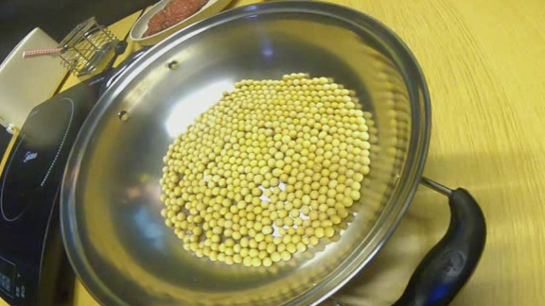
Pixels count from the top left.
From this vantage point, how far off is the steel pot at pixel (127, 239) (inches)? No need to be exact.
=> ~8 inches
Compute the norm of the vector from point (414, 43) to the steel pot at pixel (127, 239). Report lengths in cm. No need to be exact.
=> ~34 centimeters
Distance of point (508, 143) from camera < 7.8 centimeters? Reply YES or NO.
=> NO
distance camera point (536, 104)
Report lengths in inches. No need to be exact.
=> ~8 inches
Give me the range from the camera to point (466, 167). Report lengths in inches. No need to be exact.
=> ~8 inches
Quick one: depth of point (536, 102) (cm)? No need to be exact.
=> ~19 centimeters
